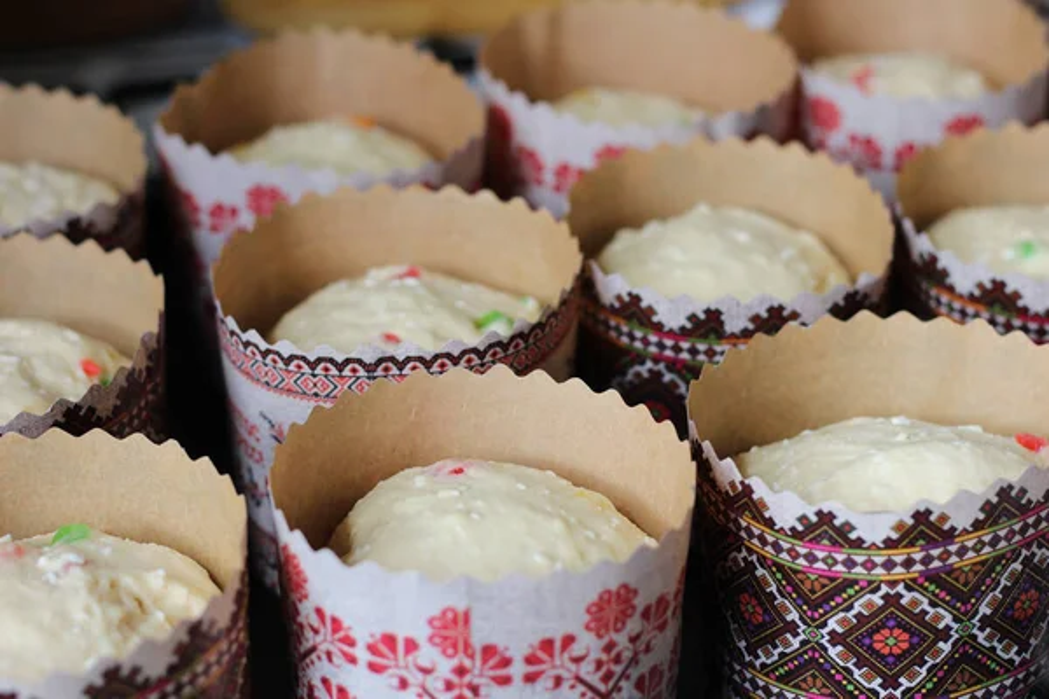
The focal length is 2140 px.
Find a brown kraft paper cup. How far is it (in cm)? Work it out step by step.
Location: (350, 254)
Opposite edges: (228, 380), (556, 222)
Size in pixels = sqrt((556 - 228)^2 + (380 - 222)^2) = 364 px
True size: about 9.4 cm
Depth = focal length * true size / size in pixels = 2140 * 9.4 / 364 = 55.3 cm
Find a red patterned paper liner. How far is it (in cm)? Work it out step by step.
Location: (331, 374)
Opposite edges: (236, 430), (579, 304)
Size in pixels = sqrt((579 - 236)^2 + (430 - 304)^2) = 365 px
True size: about 8.6 cm
Depth = focal length * true size / size in pixels = 2140 * 8.6 / 365 = 50.4 cm
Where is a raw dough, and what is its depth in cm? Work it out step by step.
Location: (483, 523)
Opposite edges: (343, 523), (654, 544)
Size in pixels = sqrt((654 - 343)^2 + (544 - 523)^2) = 312 px
True size: about 6.7 cm
Depth = focal length * true size / size in pixels = 2140 * 6.7 / 312 = 46.0 cm
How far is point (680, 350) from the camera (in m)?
0.52
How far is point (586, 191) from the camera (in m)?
0.58
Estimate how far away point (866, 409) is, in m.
0.51
